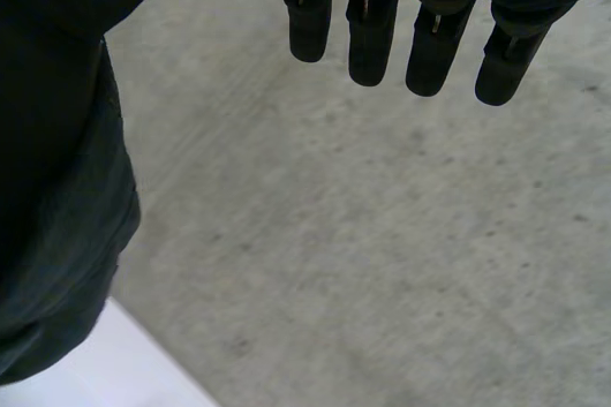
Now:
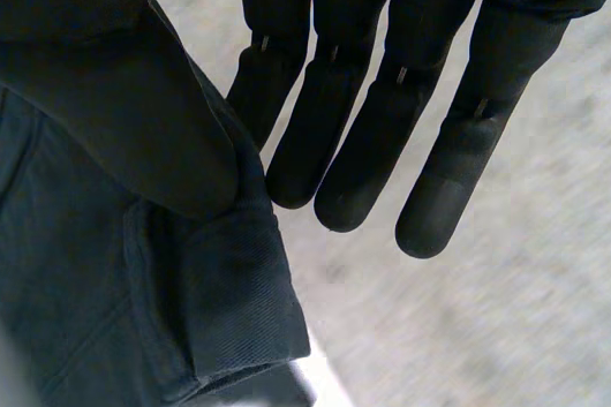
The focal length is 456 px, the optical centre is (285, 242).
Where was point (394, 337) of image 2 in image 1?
[314, 394]
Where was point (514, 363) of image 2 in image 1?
[429, 387]
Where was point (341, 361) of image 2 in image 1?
out of view
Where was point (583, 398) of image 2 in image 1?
[498, 401]
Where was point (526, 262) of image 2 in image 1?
[410, 288]
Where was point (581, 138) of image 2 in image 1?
[423, 165]
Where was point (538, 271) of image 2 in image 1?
[424, 294]
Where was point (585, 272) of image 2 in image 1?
[462, 284]
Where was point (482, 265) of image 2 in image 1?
[373, 302]
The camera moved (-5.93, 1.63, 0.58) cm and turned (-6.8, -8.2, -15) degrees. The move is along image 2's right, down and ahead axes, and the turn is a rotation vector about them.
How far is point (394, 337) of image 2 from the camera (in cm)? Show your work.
In image 1: (314, 394)
Lens distortion: small
Without the rotation = (314, 394) rotated by (6.8, 8.2, 15) degrees = (345, 349)
Disparity in x = 345 - 394 = -49 px
Pixels from centre = 345 - 285 = 60 px
Depth = (focal length * move right - pixels from centre * move ahead) / disparity = (456 * (-5.93) - 60 * 0.58) / (-49) = (-2704.08 - 34.8) / (-49) = -2738.88 / (-49) = 55.9 cm
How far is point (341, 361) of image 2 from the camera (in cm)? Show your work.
In image 1: out of view, so can't triangulate
Depth ~ 56.8 cm
